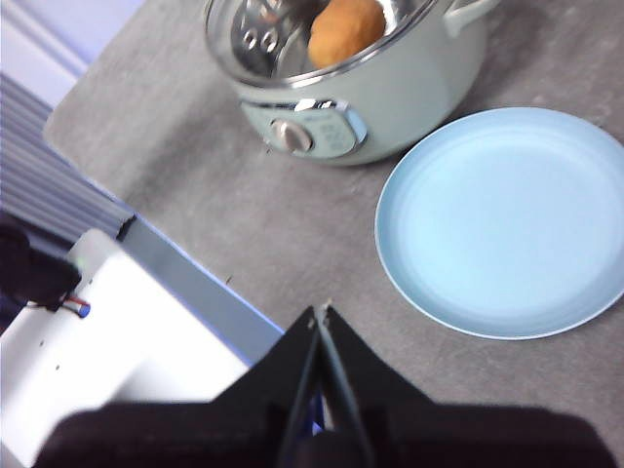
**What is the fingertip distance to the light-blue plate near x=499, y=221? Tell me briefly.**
27.7 centimetres in a straight line.

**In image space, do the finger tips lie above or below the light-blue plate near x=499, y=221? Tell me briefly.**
The finger tips appear below the light-blue plate near x=499, y=221 in the image.

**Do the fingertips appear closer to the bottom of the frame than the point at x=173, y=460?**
No.

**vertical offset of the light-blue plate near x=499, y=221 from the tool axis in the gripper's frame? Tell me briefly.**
The gripper should go 5.1 centimetres down.

